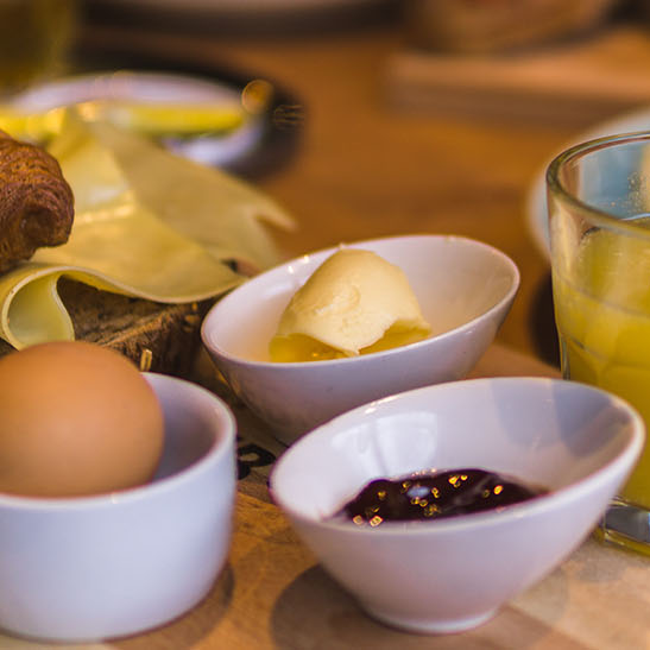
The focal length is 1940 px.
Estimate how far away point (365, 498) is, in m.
0.399
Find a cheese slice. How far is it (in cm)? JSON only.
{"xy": [128, 234], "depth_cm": 51.8}
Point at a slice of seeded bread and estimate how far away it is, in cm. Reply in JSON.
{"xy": [90, 320], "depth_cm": 49.0}
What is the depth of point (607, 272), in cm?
40.8
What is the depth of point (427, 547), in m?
0.368
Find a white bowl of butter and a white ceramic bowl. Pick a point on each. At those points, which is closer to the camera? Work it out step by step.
White bowl of butter: at (358, 325), depth ~ 44.1 cm
White ceramic bowl: at (458, 546), depth ~ 36.9 cm
Comparison: 36.9 < 44.1
Answer: white ceramic bowl
